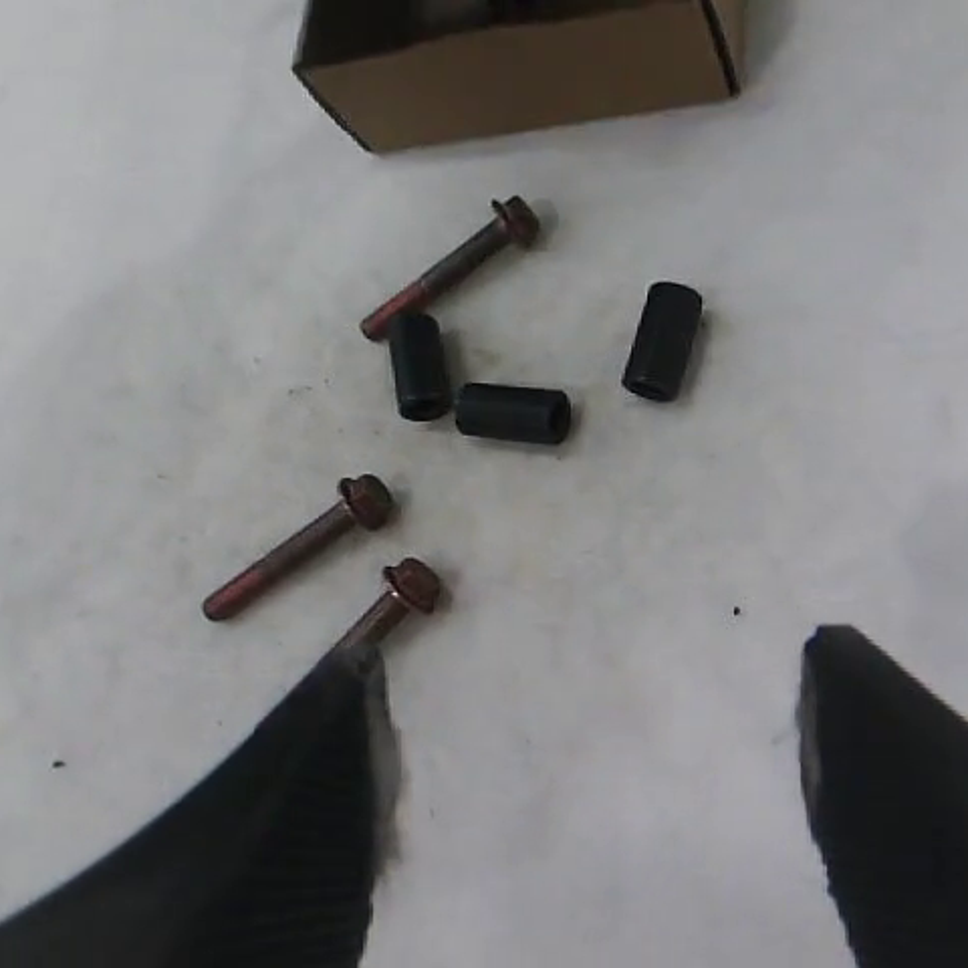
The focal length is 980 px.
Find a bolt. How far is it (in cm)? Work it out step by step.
Position in the image: (364, 505)
Edges: (233, 615), (383, 484)
Size in the image = √((383 - 233)² + (615 - 484)²) = 199 px
Actual size ≈ 7.1 cm
Depth = focal length · actual size / size in the image = 980 · 7.1 / 199 = 35.0 cm
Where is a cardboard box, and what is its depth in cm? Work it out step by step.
Position in the image: (587, 59)
Edges: (299, 76), (739, 76)
Size in the image = 739 - 299 = 440 px
Actual size ≈ 16.1 cm
Depth = focal length · actual size / size in the image = 980 · 16.1 / 440 = 35.9 cm
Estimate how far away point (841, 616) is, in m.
0.272
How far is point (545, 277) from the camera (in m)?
0.350
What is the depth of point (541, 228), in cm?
35.9
